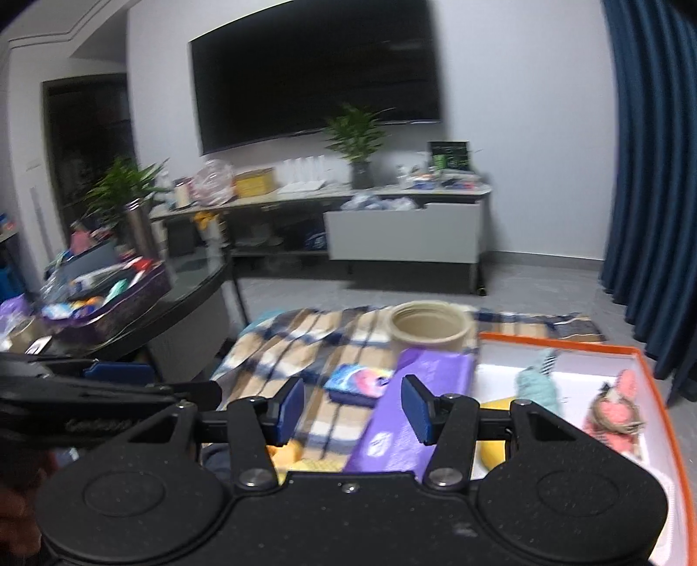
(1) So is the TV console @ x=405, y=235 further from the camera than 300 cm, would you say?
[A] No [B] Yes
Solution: [A]
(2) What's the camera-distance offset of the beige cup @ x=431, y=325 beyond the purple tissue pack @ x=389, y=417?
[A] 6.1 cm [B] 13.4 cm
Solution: [B]
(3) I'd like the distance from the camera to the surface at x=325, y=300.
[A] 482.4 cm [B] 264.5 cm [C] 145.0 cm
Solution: [C]
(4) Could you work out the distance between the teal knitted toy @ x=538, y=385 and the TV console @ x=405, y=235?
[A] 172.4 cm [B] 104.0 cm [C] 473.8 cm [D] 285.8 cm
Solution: [B]
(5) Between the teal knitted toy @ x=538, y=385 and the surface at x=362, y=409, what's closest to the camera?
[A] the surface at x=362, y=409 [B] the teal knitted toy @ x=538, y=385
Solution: [B]
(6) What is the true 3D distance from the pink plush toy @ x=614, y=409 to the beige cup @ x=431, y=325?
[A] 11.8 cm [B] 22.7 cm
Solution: [B]
